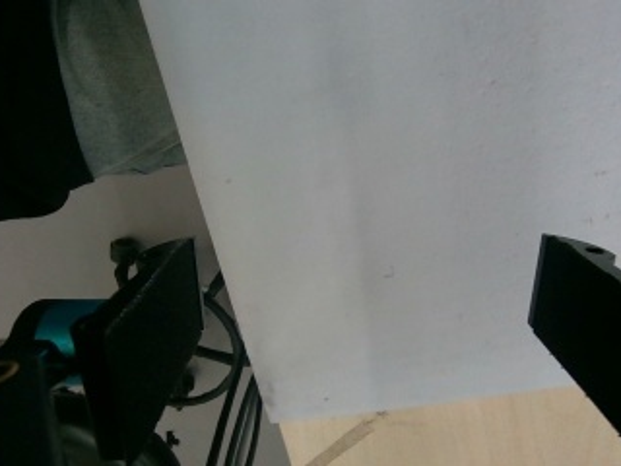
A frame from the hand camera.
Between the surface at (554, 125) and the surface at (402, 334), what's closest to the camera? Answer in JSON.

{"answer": "surface at (554, 125)"}

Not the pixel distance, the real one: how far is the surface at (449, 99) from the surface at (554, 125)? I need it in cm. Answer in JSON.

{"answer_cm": 5.8}

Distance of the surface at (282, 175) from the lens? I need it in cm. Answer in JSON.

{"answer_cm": 23.6}

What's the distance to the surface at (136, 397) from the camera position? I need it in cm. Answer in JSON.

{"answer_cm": 7.2}

